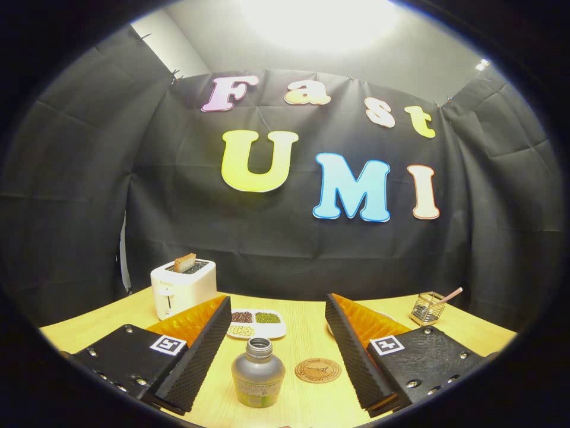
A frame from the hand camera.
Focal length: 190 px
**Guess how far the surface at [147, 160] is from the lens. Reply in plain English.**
Looks like 716 mm.

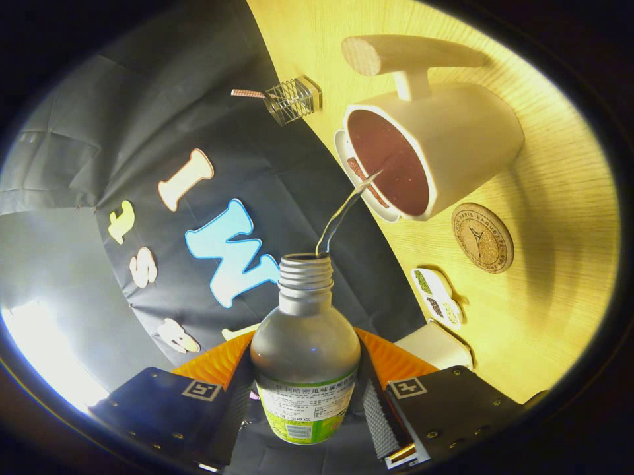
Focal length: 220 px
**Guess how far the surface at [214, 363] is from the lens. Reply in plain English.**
Looks like 84 mm.

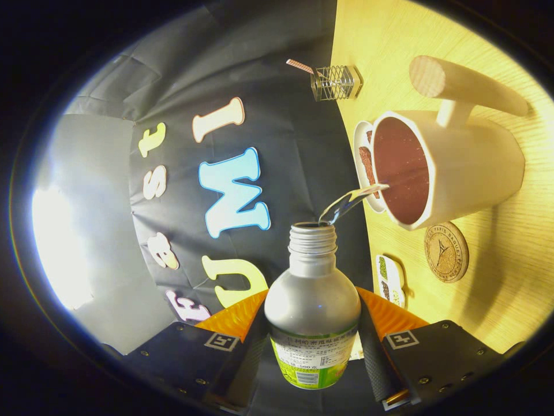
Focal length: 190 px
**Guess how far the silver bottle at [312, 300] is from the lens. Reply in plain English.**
Looks like 91 mm.

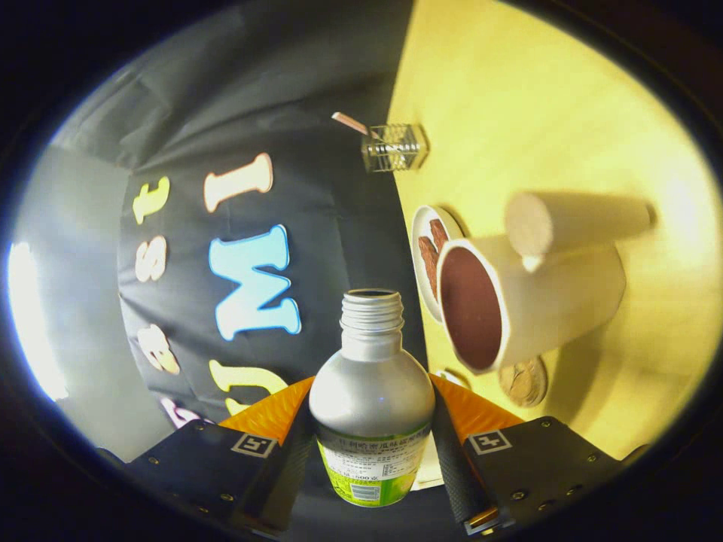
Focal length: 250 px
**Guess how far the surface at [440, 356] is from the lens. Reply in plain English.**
Looks like 470 mm.

